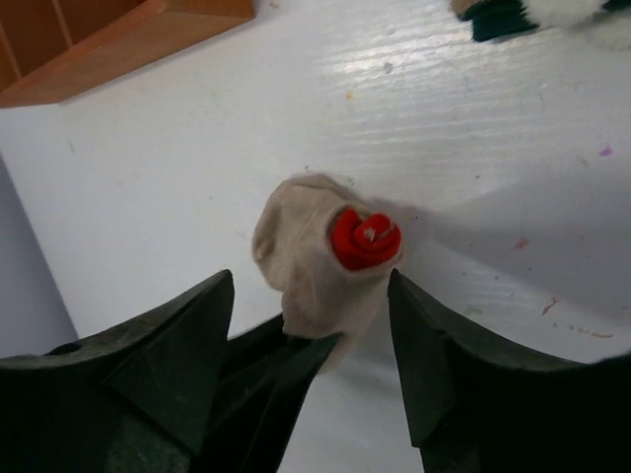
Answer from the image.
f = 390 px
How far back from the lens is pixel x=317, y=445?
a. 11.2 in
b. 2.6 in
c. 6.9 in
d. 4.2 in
a
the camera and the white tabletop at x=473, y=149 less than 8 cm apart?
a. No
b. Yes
a
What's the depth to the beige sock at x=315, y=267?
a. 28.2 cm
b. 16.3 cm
b
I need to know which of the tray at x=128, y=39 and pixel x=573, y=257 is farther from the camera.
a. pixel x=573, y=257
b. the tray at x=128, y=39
b
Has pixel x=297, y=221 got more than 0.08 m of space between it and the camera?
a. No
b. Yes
b
